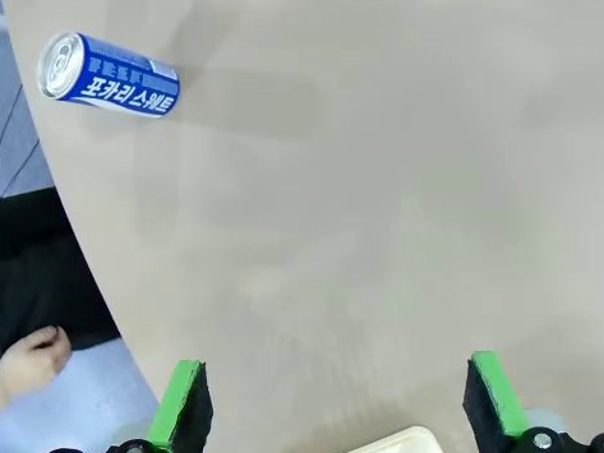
The spot at pixel (490, 167) has a depth from the camera of 32.8 centimetres.
The camera is separated from the spot at pixel (332, 386) by 37.9 centimetres.
The spot at pixel (536, 311) sits 32.3 centimetres from the camera.
